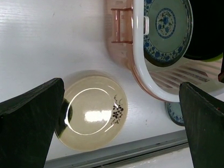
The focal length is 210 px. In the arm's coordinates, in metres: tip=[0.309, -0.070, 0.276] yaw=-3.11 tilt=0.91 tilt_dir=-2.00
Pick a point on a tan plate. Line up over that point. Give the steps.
Tan plate: pixel (93, 112)
Going straight down, the gripper lands at: (51, 56)
Offset right in the image ≈ 0.077 m
Offset up in the image ≈ -0.117 m
Image right, in the arm's axes = (cos(yaw), sin(yaw)) = (cos(-3.11), sin(-3.11)) = (-1.000, -0.032)
Image up, in the arm's axes = (-sin(yaw), cos(yaw)) = (0.032, -1.000)
Move = offset right * image right + offset up * image up = 0.077 * (-1.000, -0.032) + (-0.117) * (0.032, -1.000) = (-0.081, 0.115) m
Goal = tip + move = (0.309, -0.070) + (-0.081, 0.115) = (0.228, 0.045) m
Distance to move = sqrt((-0.081)^2 + 0.115^2) = 0.141 m
Lined up before the move (within 0.02 m)? 0.141 >= 0.02, so no
